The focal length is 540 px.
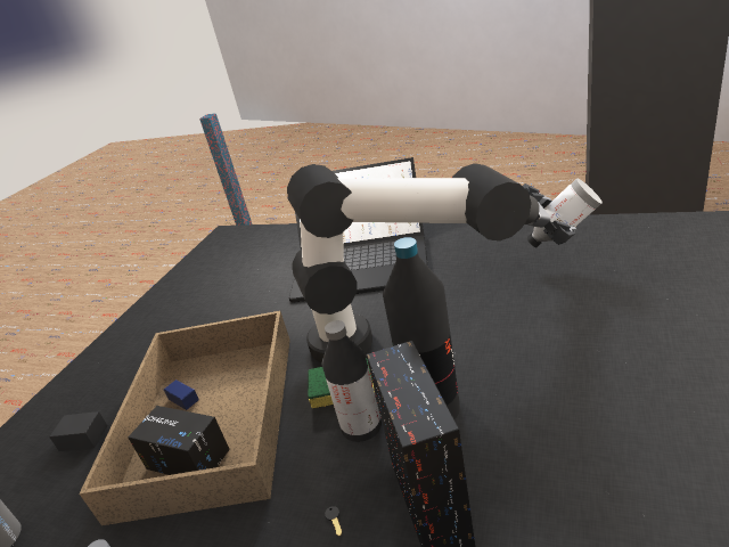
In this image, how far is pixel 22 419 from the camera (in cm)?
106.8

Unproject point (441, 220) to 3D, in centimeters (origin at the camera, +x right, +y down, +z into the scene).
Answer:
(12.5, -8.6, 88.6)

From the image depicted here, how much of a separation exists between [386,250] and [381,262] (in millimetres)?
59

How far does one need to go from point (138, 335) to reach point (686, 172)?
2236mm

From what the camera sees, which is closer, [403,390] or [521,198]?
[403,390]

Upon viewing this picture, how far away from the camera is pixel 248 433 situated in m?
0.917

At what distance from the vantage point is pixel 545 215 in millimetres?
997

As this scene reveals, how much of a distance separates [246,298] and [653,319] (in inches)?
34.04

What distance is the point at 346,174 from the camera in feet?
4.583

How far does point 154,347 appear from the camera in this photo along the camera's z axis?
1073mm

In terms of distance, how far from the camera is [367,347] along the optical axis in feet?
3.420

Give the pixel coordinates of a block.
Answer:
(181,394)

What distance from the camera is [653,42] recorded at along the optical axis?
209.3 cm

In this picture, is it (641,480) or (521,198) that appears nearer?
(641,480)

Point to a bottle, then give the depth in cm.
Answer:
(422,318), 74.6 cm

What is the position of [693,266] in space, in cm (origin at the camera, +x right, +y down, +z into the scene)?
(65.4, -1.5, 108.5)

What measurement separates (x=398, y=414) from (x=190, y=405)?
543 mm

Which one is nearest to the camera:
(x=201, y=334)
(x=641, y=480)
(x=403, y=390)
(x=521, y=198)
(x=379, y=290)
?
(x=403, y=390)

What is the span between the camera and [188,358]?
1.132 meters
